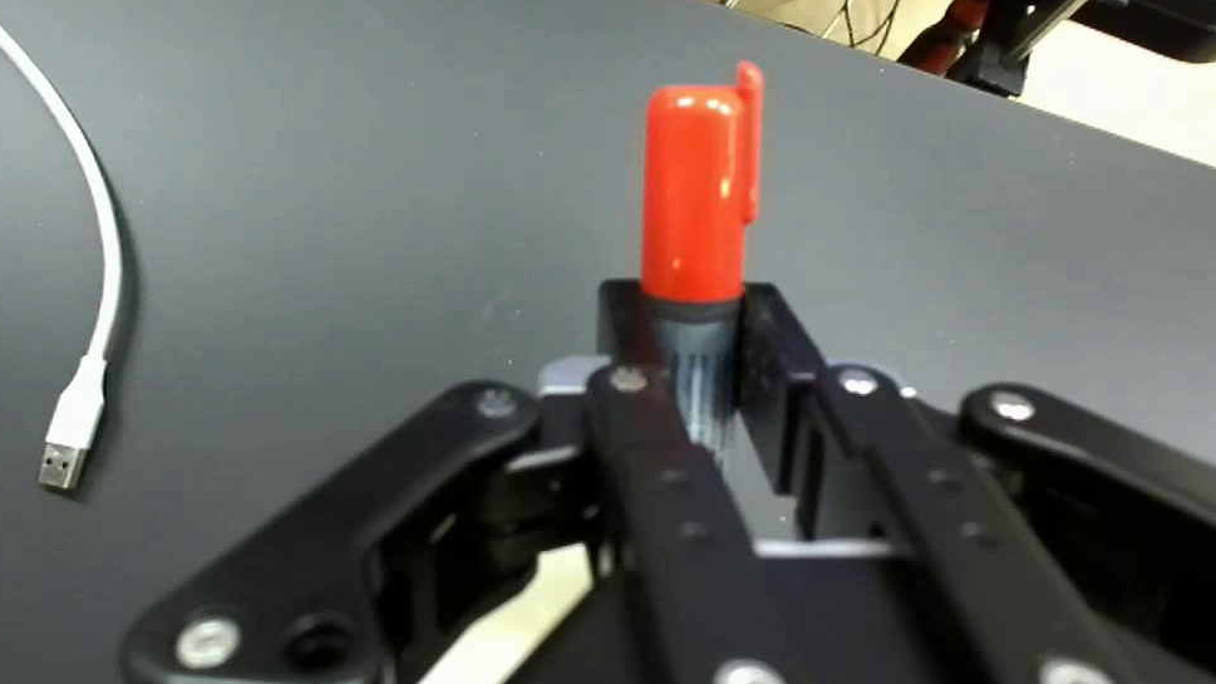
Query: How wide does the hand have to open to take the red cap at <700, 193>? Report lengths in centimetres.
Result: 2.0
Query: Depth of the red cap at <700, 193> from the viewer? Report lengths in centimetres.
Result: 15.8
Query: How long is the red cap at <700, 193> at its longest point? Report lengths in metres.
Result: 0.037
